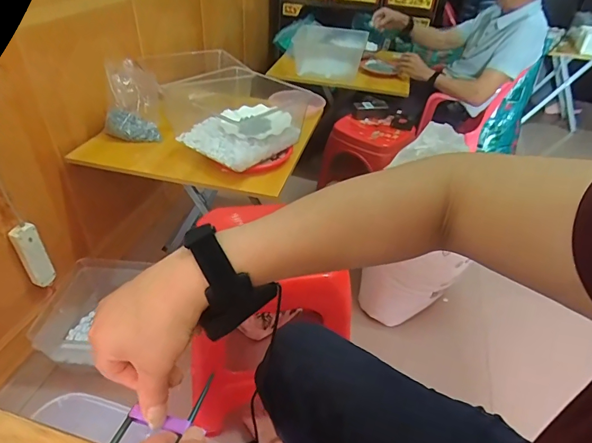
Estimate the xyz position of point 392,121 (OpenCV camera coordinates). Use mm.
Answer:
(363, -375, 1515)

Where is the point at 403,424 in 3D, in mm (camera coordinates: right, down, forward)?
(147, 278, 552)

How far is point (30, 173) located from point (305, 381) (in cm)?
89.0

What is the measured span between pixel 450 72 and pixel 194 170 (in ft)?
4.117

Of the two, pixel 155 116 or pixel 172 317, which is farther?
pixel 155 116

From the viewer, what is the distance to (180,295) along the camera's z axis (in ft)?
0.962

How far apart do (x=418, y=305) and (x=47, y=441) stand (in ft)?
3.737

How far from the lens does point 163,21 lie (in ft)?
5.508

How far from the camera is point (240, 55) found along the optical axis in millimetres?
2532

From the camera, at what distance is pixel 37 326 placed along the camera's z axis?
41.88 inches

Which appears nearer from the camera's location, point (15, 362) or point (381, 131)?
point (15, 362)

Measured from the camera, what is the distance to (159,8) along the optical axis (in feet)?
5.419

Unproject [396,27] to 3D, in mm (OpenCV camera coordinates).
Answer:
(503, -968, 2013)

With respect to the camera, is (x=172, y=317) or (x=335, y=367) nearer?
(x=172, y=317)

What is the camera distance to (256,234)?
0.312 metres

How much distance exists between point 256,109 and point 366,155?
0.463 meters

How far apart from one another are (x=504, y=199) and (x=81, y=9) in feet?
4.957

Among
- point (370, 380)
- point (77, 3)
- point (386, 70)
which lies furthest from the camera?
point (386, 70)

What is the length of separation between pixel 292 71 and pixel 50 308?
1633 millimetres

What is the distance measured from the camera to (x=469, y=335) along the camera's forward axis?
1.342 metres

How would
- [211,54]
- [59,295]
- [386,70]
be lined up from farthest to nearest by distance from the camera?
[386,70] > [211,54] > [59,295]

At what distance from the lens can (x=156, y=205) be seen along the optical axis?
1.724m

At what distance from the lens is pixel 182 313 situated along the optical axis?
297mm
